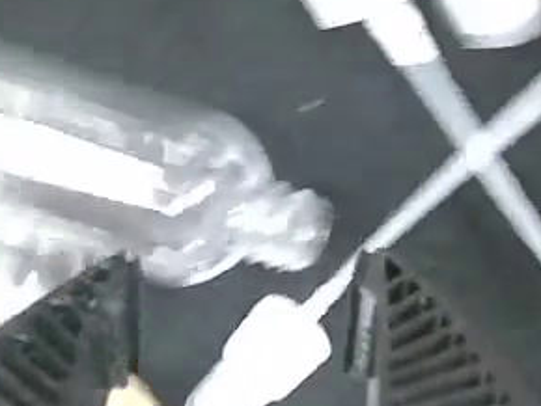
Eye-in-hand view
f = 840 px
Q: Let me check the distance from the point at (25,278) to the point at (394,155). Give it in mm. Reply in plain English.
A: A string stretched from the point at (25,278) to the point at (394,155) would measure 103 mm.
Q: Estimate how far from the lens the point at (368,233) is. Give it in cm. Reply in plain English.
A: From the viewpoint of this photo, the point at (368,233) is 23.5 cm away.
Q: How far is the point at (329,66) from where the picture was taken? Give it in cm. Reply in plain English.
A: From the lens, the point at (329,66) is about 21.5 cm away.
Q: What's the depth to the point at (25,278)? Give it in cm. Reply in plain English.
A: From the viewpoint of this photo, the point at (25,278) is 22.3 cm away.
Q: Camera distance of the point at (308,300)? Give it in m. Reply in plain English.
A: The point at (308,300) appears at a camera distance of 0.243 m.
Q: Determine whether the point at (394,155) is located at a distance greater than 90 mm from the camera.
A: yes
